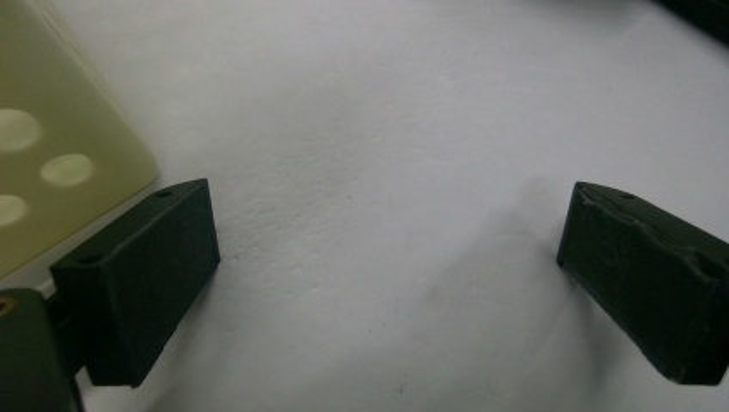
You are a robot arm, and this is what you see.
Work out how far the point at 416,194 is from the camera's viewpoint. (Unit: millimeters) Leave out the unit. 107
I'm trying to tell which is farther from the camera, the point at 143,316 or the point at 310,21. point at 310,21
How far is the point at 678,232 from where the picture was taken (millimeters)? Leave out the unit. 61
